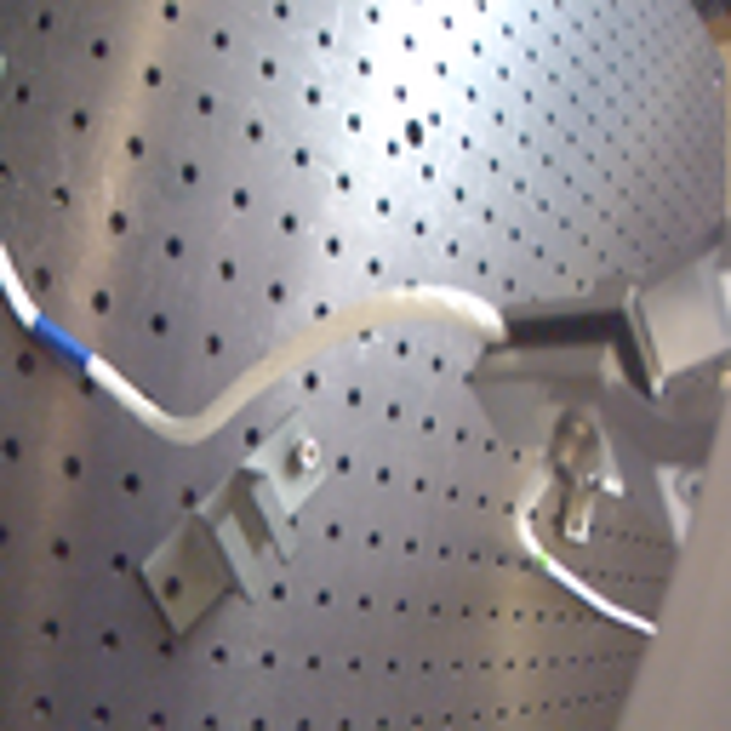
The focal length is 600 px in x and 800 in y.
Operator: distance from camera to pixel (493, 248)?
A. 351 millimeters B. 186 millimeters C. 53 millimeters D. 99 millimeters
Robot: A. 351 millimeters
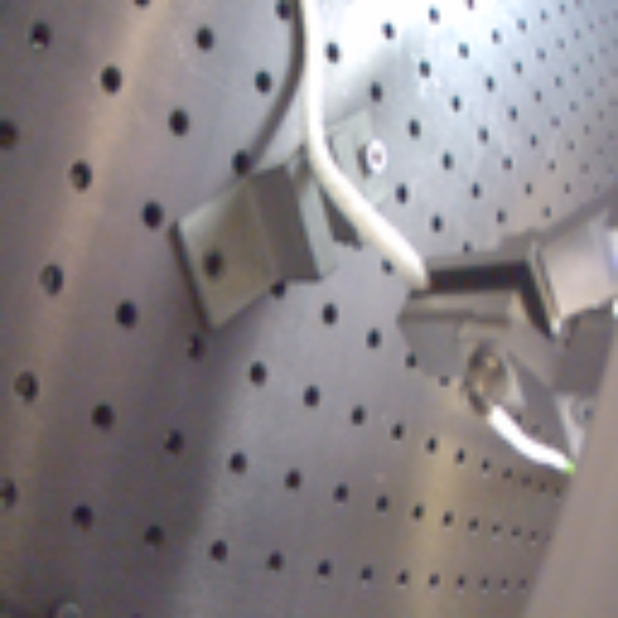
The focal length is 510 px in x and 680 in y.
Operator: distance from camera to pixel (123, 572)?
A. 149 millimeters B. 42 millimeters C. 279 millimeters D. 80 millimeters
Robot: A. 149 millimeters
